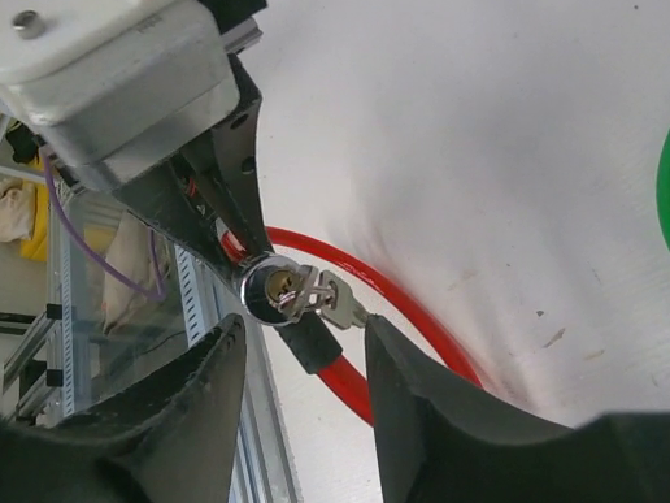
**Question:** which one is more distant the point at x=153, y=12 or the point at x=586, y=14
**Answer:** the point at x=586, y=14

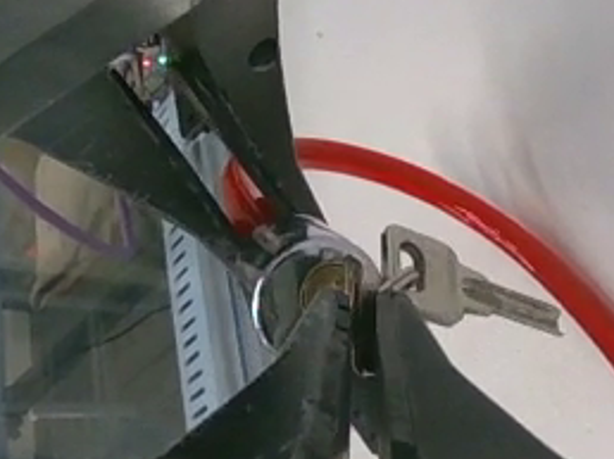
**Question:** which one is more distant the point at x=320, y=241 or the point at x=158, y=310
**Answer:** the point at x=158, y=310

